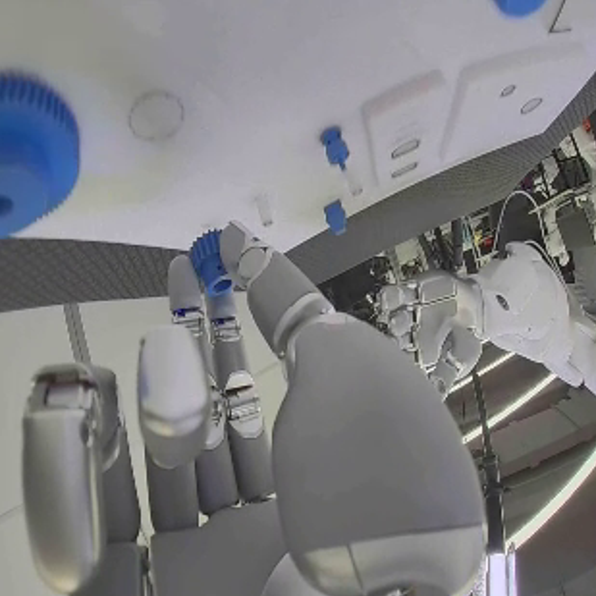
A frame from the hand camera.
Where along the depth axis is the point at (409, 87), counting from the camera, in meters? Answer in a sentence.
The photo places the point at (409, 87) at a depth of 0.132 m.

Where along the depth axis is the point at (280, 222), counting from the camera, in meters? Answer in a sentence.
The photo places the point at (280, 222) at a depth of 0.262 m.

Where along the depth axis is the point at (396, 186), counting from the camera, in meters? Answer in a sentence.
The photo places the point at (396, 186) at a depth of 0.276 m.

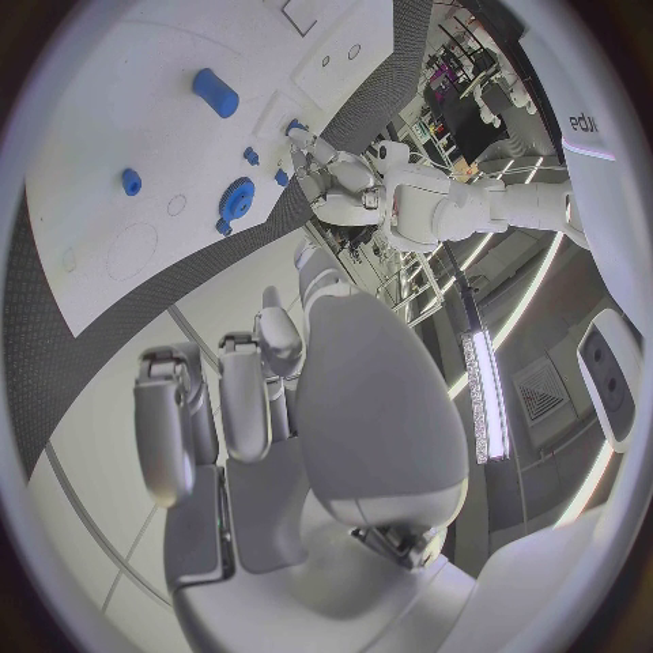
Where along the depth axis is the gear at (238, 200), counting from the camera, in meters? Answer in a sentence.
The photo places the gear at (238, 200) at a depth of 0.226 m.

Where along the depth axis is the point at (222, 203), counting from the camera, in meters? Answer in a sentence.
The photo places the point at (222, 203) at a depth of 0.217 m.

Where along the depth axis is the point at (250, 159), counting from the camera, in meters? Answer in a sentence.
The photo places the point at (250, 159) at a depth of 0.188 m.

